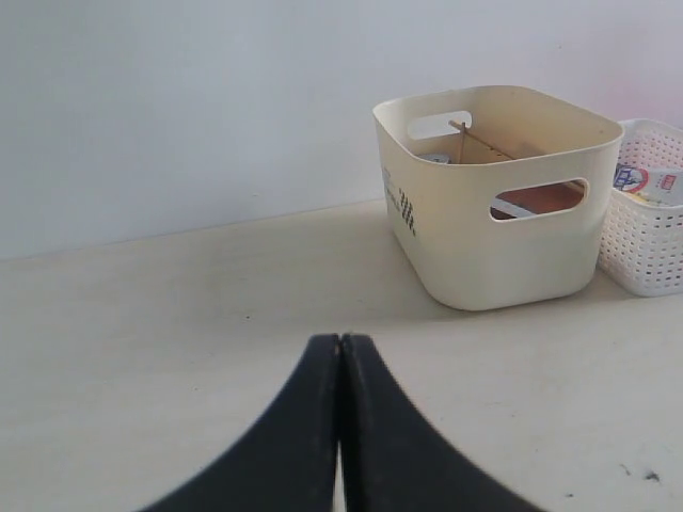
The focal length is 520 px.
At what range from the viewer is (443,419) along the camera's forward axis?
366 mm

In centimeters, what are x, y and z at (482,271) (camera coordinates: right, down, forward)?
(12.1, 3.3, 44.4)

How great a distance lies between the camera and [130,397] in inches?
16.77

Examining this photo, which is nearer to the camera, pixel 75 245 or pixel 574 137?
pixel 574 137

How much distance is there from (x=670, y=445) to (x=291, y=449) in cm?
34.9

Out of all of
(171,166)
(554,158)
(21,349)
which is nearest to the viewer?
(554,158)

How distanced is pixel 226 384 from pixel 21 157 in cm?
41.2

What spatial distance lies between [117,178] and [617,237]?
0.563 m

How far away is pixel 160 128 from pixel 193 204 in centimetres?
10.6

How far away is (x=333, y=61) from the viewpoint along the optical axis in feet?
2.106

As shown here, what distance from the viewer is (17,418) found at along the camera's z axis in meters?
0.418

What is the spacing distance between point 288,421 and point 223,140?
61.7cm

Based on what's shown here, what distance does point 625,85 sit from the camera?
72.6 centimetres

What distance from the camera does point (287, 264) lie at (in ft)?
1.944

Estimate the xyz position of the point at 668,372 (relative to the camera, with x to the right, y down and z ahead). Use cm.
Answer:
(23.8, 10.1, 38.4)

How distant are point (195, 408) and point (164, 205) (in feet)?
1.149

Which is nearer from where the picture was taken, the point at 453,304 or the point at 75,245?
the point at 453,304

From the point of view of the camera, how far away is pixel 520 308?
46.8 cm

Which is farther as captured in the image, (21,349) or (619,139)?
(21,349)

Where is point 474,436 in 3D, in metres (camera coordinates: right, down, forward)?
(0.089, 0.135, 0.350)

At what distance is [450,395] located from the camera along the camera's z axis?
38.5 centimetres

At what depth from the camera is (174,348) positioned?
0.475m

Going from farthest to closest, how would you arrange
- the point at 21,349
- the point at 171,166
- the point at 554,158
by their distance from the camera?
the point at 171,166, the point at 21,349, the point at 554,158
